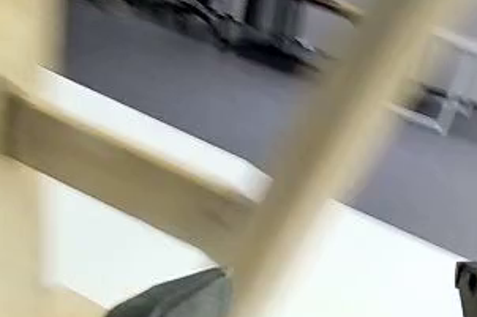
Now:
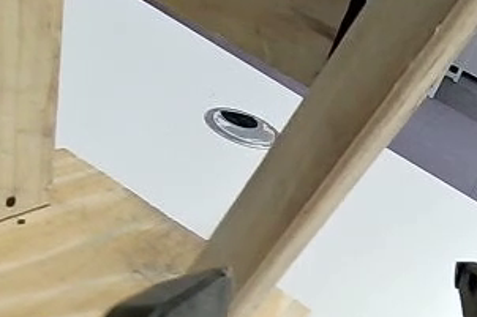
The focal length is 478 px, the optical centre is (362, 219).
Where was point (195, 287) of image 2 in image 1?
on the gripper
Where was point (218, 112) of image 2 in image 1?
hidden
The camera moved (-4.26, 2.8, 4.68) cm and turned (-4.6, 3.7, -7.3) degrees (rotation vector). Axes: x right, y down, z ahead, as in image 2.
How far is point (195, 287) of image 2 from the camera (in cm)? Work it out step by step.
Same point in image 1: it moves with the camera, so can't triangulate
Depth by eye: about 8.3 cm
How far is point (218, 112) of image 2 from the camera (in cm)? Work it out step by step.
Same point in image 1: hidden, so can't triangulate
Depth by eye: about 34.3 cm
